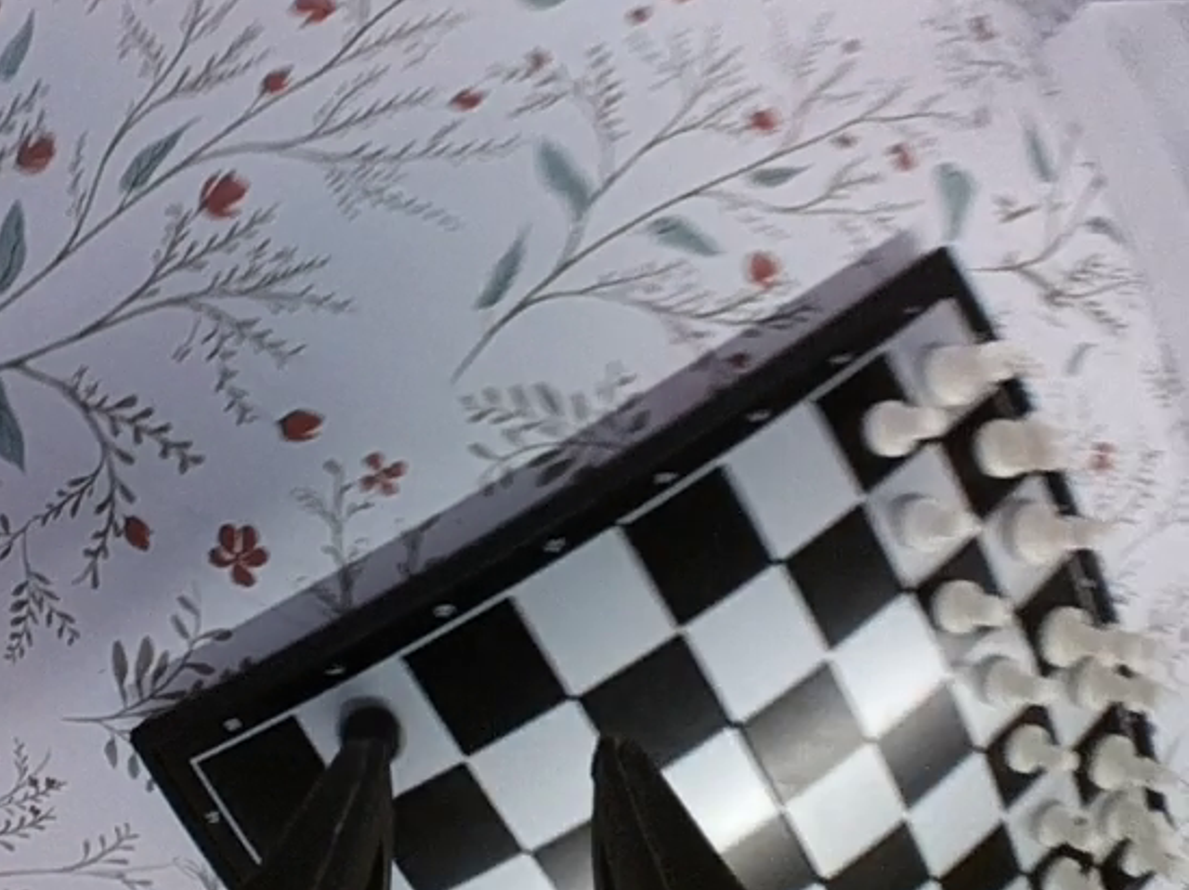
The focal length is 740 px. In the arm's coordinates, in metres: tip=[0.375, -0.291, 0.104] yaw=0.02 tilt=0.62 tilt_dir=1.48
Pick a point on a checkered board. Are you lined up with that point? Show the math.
Checkered board: pixel (720, 607)
Spot straight below the gripper: (467, 662)
Gap right in the picture ≈ 0.065 m
Gap up in the picture ≈ 0.012 m
Picture right, in the arm's axes = (cos(yaw), sin(yaw)) = (cos(0.02), sin(0.02)) = (1.000, 0.020)
Picture up, in the arm's axes = (-sin(yaw), cos(yaw)) = (-0.020, 1.000)
Move = gap right × picture right + gap up × picture up = 0.065 × (1.000, 0.020) + 0.012 × (-0.020, 1.000) = (0.065, 0.013) m
New position = tip + move = (0.375, -0.291) + (0.065, 0.013) = (0.440, -0.278) m
Length of the move = √(0.065² + 0.013²) = 0.066 m
Lined up (within 0.02 m)? 0.066 ≥ 0.02, so no
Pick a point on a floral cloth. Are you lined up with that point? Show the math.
Floral cloth: pixel (263, 232)
Spot straight below the gripper: (467, 662)
Gap right in the picture ≈ -0.060 m
Gap up in the picture ≈ 0.117 m
Picture right, in the arm's axes = (cos(yaw), sin(yaw)) = (cos(0.02), sin(0.02)) = (1.000, 0.020)
Picture up, in the arm's axes = (-sin(yaw), cos(yaw)) = (-0.020, 1.000)
Move = gap right × picture right + gap up × picture up = -0.060 × (1.000, 0.020) + 0.117 × (-0.020, 1.000) = (-0.062, 0.116) m
New position = tip + move = (0.375, -0.291) + (-0.062, 0.116) = (0.313, -0.175) m
Length of the move = √((-0.062)² + 0.116²) = 0.132 m
Lined up (within 0.02 m)? 0.132 ≥ 0.02, so no
